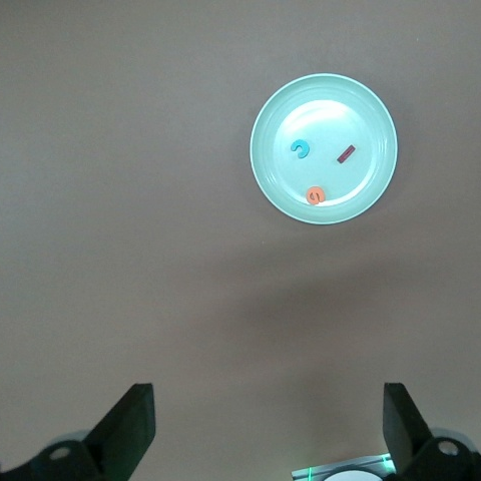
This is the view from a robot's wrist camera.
how far is the green plate at [363, 111] off the gripper centerline, left or right?
Approximately 4.0in right.

vertical distance from gripper axis to the green plate at [363, 111] (end-effector frame)?
Looks like 8.2in up.

How much reach is still needed along the approach axis to get level with the green plate at [363, 111]?
Approx. 14.9in.

